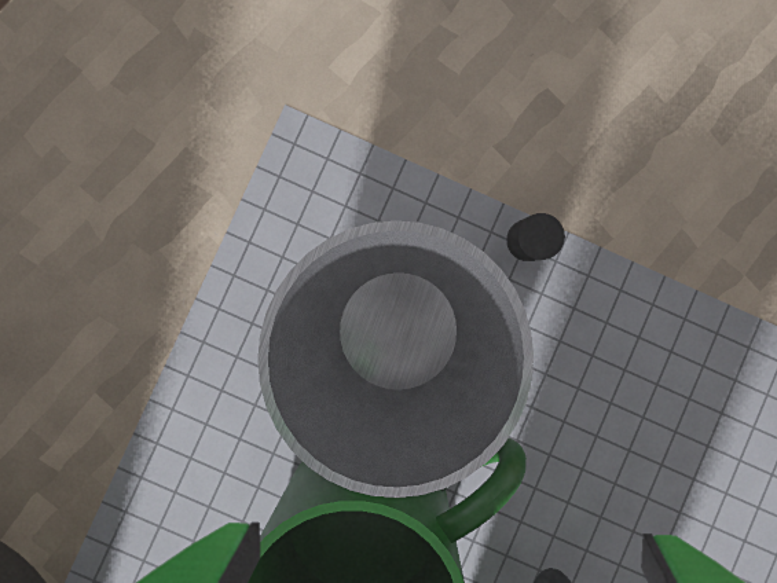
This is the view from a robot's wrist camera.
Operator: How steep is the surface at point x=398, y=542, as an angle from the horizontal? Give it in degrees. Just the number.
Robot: 0
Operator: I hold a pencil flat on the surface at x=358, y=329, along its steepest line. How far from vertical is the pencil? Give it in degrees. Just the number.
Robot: 90
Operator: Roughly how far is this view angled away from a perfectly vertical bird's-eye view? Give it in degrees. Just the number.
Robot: 2
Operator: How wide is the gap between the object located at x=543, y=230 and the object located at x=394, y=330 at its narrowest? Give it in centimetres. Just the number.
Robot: 2.9
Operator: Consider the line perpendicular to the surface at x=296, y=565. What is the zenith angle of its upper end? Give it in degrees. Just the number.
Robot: 89
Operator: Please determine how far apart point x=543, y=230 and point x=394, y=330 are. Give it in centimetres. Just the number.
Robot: 8.0
